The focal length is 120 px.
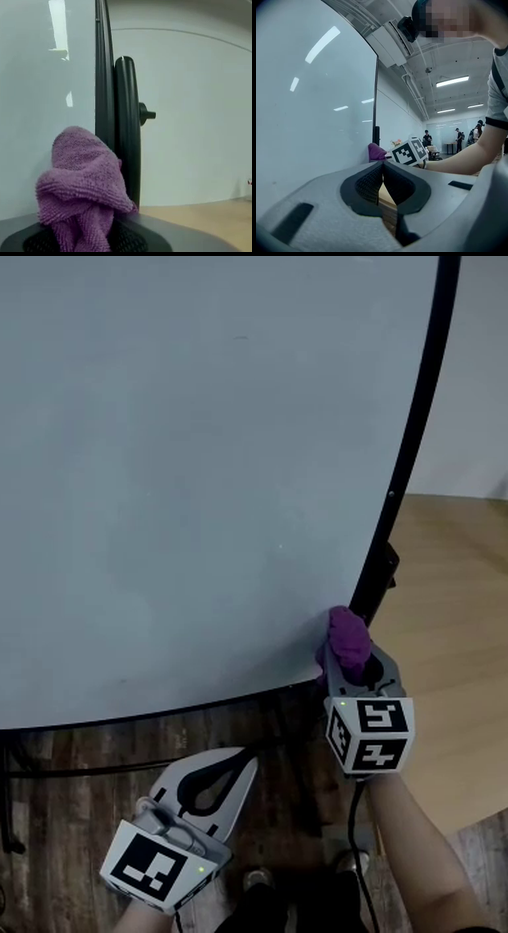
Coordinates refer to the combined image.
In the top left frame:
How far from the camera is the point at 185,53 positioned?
94.5 cm

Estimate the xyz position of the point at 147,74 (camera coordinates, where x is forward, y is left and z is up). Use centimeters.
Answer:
(83.5, -14.9, 34.0)

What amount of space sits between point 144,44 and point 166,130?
26.05 inches

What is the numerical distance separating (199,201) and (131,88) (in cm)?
91.5

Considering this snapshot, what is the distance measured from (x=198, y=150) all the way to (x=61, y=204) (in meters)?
0.897

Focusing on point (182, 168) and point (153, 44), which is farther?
point (153, 44)

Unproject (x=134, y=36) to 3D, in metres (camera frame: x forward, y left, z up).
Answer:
(0.935, -0.099, 0.712)

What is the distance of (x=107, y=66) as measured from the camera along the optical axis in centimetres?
13.2

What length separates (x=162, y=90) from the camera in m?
0.823

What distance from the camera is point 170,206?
0.660 m

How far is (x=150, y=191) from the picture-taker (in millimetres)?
665

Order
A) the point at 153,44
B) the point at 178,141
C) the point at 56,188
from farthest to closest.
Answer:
the point at 153,44 → the point at 178,141 → the point at 56,188

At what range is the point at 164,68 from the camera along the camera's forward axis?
0.869 meters

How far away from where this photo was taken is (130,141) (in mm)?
116

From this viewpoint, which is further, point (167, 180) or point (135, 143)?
point (167, 180)

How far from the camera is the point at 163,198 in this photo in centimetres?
66.5

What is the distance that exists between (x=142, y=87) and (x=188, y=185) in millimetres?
665
